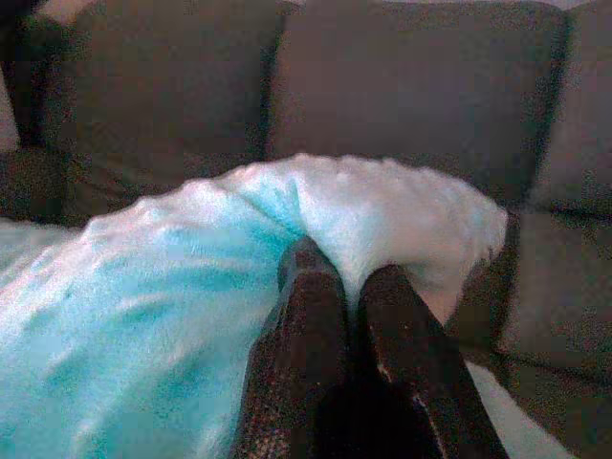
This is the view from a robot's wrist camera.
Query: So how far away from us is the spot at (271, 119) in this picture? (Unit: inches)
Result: The spot at (271, 119) sits about 26.8 in away.
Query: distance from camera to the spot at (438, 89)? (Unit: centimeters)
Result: Somewhere near 58.2 cm.
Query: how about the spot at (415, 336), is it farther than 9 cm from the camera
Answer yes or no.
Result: no
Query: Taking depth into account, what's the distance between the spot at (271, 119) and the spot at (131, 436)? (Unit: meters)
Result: Just about 0.654 m.
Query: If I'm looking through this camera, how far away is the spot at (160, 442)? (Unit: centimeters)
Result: I'd say 6.8 cm.
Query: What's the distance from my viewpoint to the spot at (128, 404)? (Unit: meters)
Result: Approximately 0.072 m.
